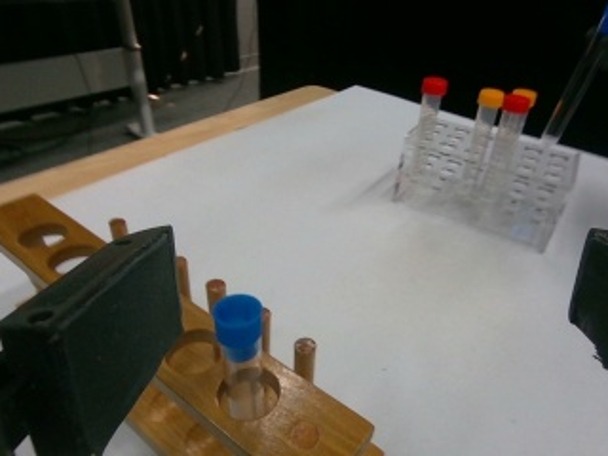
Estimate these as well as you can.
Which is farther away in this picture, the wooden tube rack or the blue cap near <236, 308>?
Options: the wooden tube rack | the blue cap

the wooden tube rack

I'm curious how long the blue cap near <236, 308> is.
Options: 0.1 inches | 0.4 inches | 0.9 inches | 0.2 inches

0.9 inches

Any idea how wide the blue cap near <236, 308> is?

0.6 inches

